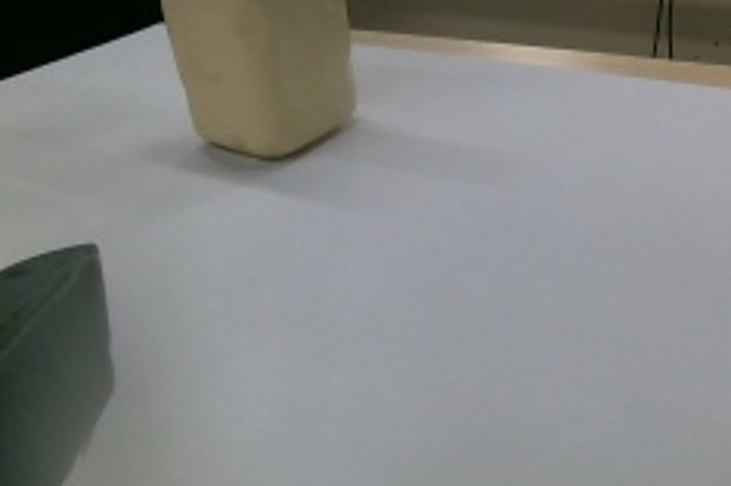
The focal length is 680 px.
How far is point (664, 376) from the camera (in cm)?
20.9
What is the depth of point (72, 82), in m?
0.563
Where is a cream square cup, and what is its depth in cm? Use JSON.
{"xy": [252, 1], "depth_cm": 32.8}
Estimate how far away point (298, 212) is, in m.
0.326
